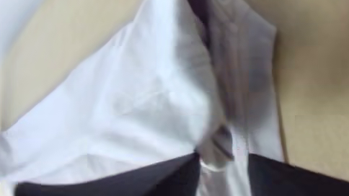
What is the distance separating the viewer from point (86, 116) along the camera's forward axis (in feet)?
0.728

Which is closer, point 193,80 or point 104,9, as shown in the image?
point 193,80

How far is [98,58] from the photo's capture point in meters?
0.221

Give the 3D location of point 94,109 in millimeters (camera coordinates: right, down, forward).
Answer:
(-71, 10, 211)

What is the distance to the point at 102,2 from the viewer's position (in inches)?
9.26

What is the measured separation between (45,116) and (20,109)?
12.2cm

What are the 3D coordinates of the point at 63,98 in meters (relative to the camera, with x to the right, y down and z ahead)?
(-0.127, 0.001, 0.262)

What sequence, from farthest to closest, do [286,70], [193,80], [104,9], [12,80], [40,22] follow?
[12,80]
[40,22]
[104,9]
[286,70]
[193,80]

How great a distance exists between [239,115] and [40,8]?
1.220ft

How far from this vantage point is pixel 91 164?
0.721ft

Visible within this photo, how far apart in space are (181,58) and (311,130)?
80mm

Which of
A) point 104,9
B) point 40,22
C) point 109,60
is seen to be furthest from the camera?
point 40,22

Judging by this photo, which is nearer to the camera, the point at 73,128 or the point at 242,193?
the point at 242,193

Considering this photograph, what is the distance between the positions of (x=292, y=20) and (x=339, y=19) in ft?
0.092

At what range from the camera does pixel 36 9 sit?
1.225 feet

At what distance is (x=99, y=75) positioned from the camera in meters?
0.216

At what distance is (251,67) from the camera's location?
0.133 metres

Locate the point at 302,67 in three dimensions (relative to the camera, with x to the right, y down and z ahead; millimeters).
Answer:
(70, -17, 123)

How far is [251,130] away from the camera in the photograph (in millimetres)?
135

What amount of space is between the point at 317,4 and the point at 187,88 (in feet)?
0.296

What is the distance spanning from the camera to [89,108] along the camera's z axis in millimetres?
219

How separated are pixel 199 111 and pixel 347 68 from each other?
0.270ft

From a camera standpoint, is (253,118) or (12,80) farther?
(12,80)
